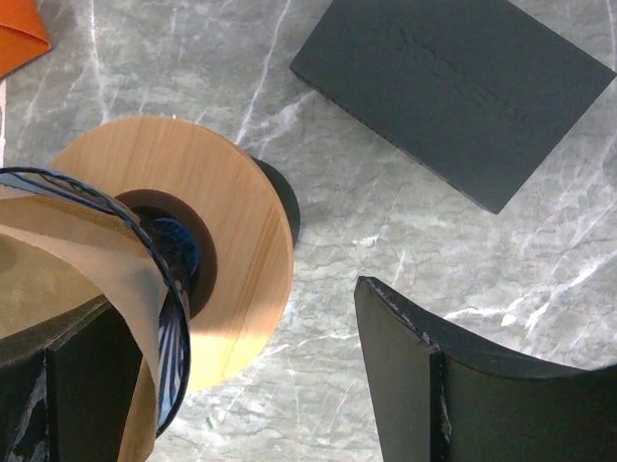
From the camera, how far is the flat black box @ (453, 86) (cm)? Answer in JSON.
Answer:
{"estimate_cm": 26.8}
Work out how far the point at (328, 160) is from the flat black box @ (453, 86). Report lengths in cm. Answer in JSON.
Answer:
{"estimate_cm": 9.1}
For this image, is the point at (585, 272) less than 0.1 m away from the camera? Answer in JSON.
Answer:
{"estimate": false}
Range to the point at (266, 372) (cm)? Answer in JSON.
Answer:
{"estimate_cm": 33.7}
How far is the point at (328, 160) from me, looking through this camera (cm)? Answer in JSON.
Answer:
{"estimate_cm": 30.7}
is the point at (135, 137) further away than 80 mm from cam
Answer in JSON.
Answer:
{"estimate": true}
